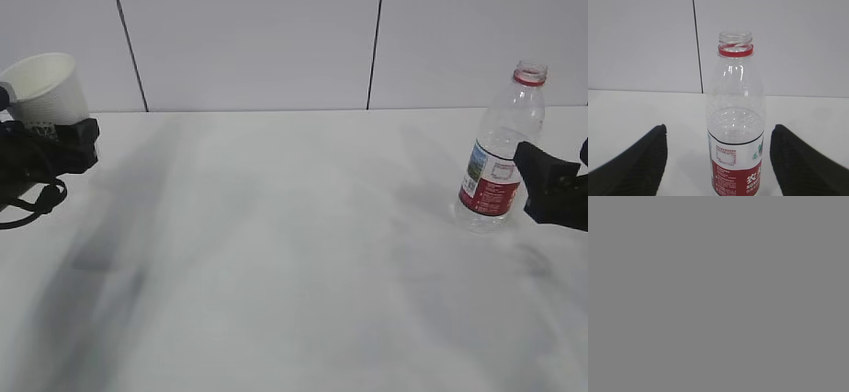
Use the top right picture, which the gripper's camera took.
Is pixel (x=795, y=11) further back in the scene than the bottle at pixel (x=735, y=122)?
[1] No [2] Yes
[2]
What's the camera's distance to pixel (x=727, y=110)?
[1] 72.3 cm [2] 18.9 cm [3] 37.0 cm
[2]
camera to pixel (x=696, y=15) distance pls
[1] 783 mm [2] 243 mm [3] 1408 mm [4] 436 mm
[4]
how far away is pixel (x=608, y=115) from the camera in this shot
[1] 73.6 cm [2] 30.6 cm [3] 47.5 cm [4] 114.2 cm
[3]
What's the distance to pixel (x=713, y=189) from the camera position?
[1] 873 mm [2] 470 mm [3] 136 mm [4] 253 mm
[4]
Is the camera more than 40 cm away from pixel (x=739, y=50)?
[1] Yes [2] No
[2]
